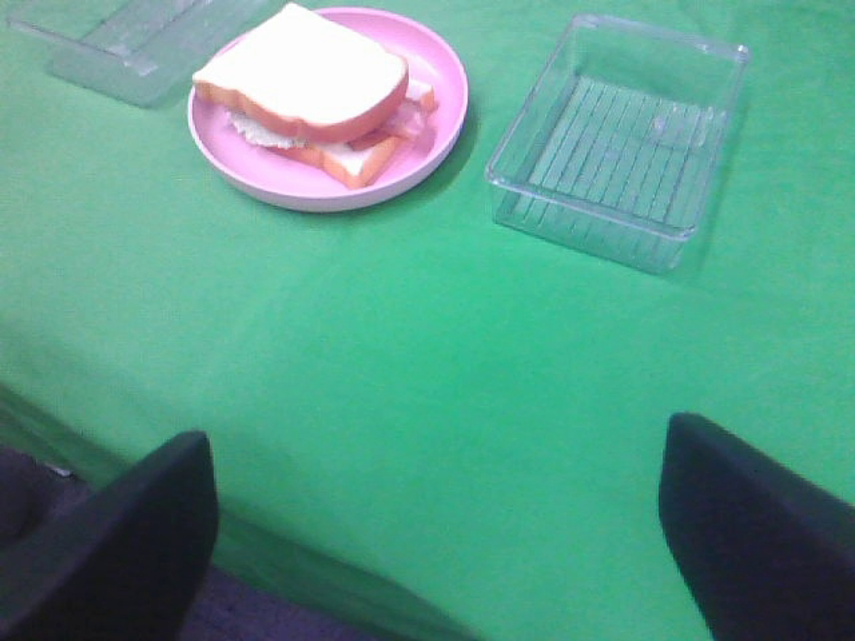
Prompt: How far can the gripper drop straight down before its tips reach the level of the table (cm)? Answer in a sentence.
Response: I'd estimate 23.5 cm.

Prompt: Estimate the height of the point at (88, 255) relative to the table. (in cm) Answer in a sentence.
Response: It's 0.0 cm up.

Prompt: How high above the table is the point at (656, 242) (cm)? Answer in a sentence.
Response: It's 2.6 cm up.

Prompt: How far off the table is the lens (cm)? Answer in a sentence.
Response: It's 35.2 cm up.

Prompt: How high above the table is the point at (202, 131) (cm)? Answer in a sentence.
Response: Its height is 2.7 cm.

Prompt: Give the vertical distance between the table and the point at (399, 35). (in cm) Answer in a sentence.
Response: It's 1.6 cm up.

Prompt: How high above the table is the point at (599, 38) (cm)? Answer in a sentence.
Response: Its height is 2.1 cm.

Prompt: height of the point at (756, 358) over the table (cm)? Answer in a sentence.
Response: Its height is 0.0 cm.

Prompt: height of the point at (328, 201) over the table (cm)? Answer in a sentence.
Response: It's 2.1 cm up.

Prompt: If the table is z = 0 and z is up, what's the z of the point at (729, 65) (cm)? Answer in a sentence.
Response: Its height is 3.0 cm.

